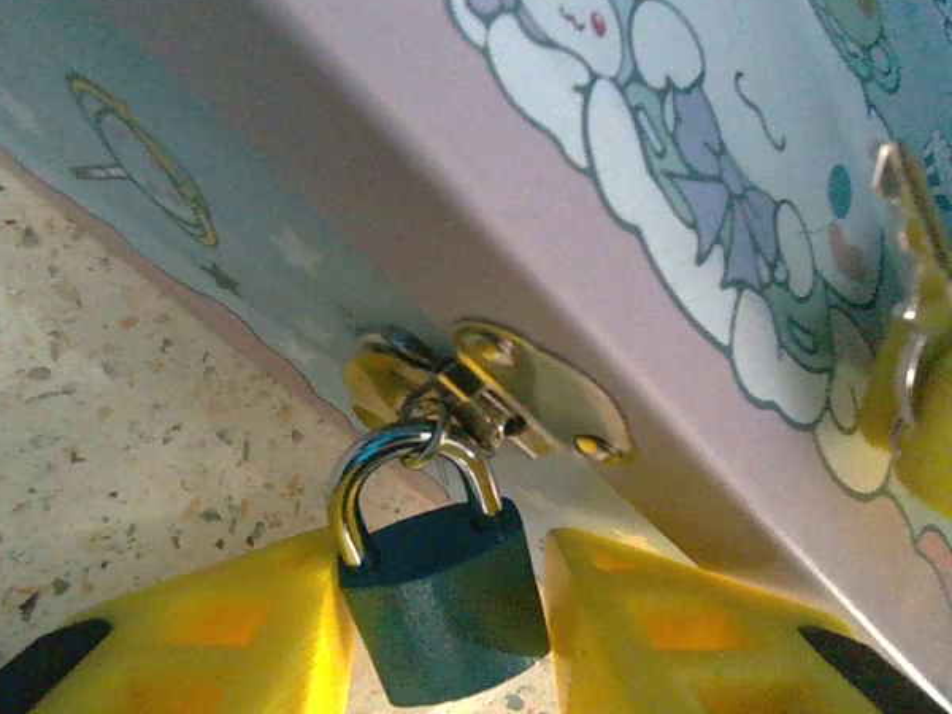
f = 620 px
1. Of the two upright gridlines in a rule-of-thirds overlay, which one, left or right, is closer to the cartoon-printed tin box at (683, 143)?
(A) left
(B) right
(B)
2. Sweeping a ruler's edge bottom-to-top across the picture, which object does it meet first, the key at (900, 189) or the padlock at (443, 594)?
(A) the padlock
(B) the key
(A)
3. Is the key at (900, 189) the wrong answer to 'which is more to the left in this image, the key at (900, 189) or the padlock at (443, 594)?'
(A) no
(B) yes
(B)
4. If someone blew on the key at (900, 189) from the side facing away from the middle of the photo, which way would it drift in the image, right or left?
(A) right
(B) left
(B)
